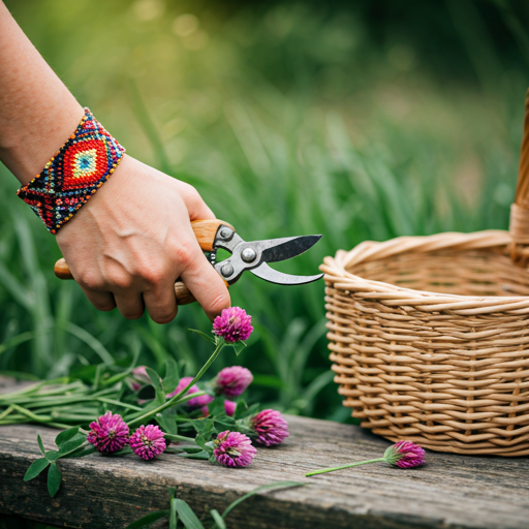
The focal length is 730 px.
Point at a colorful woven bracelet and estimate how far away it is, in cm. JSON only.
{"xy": [72, 174], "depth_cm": 48.5}
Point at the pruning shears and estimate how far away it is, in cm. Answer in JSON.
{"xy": [238, 258], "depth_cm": 52.2}
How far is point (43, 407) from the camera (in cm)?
58.1
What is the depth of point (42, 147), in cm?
48.6
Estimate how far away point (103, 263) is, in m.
0.492
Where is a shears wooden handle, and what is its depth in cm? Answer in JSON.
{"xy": [180, 287], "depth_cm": 52.1}
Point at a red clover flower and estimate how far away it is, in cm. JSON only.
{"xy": [390, 457], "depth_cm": 49.3}
